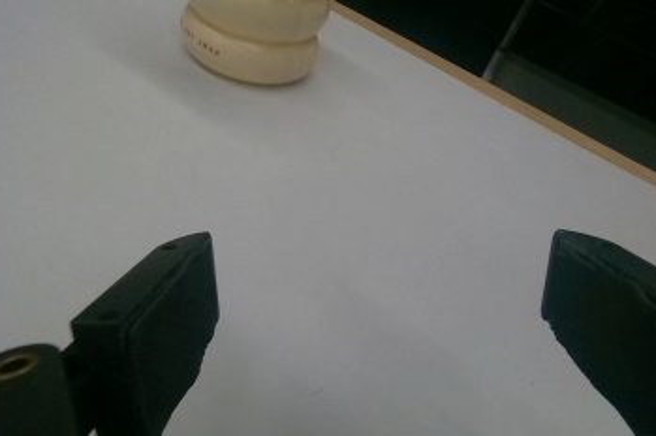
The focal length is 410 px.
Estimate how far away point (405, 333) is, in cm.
19.0
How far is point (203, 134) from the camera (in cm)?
24.7
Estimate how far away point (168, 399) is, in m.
0.070
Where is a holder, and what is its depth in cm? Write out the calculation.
Pixel: (254, 44)
Edges: (185, 42), (316, 42)
Apparent size = 316 - 185 = 131 px
Real size ~ 9.3 cm
Depth = focal length * real size / apparent size = 410 * 9.3 / 131 = 29.1 cm
